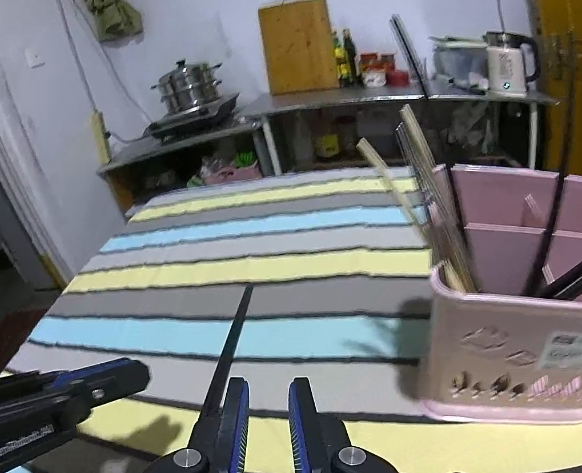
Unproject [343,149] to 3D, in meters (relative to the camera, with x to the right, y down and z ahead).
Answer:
(0.241, -0.401, 1.571)

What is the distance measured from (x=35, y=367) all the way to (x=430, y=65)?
5.647ft

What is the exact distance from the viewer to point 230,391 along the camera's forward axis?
0.103m

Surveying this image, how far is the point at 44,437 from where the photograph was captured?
0.307 feet

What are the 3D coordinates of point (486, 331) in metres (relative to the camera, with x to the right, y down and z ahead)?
(0.104, 0.045, 0.160)

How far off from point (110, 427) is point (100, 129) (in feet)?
4.616

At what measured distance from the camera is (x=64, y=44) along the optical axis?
3.700 feet

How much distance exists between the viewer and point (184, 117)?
1.293 meters

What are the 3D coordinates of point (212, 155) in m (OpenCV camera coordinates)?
(-0.325, -0.352, 1.442)

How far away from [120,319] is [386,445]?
32.4cm

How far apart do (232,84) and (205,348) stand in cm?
156.2

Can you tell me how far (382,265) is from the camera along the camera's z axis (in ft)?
1.189

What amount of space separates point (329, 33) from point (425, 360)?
4.889ft

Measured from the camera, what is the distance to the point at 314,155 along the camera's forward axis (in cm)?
158.9

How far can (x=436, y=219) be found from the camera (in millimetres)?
178

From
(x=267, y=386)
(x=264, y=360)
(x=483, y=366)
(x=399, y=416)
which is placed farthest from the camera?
(x=264, y=360)

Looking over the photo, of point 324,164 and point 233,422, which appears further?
point 324,164

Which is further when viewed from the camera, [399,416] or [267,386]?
[267,386]

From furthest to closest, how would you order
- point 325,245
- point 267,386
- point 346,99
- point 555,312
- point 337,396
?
point 346,99, point 325,245, point 267,386, point 337,396, point 555,312

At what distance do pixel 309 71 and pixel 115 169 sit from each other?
95.7cm

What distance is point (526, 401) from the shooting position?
17.6 cm

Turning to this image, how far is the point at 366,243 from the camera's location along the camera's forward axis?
405 millimetres

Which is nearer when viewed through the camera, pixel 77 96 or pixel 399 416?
pixel 399 416
